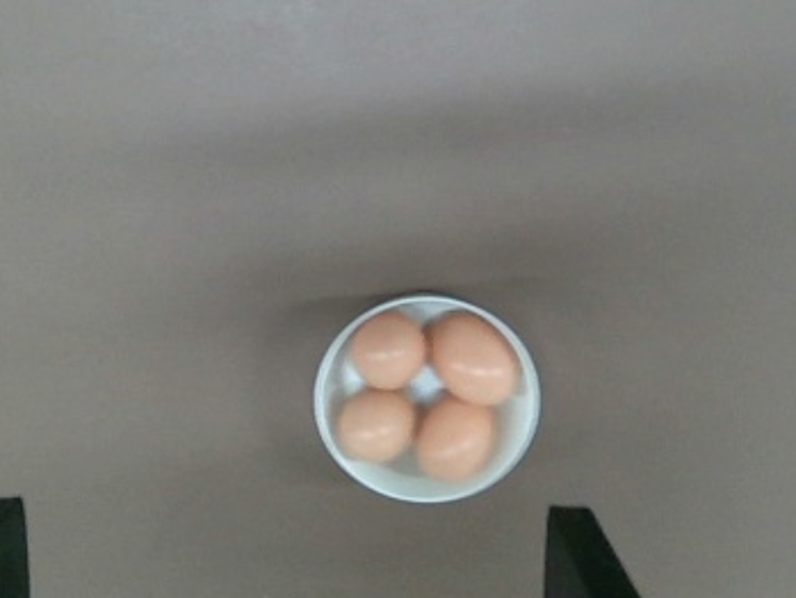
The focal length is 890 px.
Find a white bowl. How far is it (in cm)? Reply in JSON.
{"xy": [395, 480], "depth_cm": 49.3}
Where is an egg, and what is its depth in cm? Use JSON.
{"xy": [470, 354], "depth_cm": 47.4}
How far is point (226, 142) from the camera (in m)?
0.50
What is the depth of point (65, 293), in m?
0.52
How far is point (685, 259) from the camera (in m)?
0.51
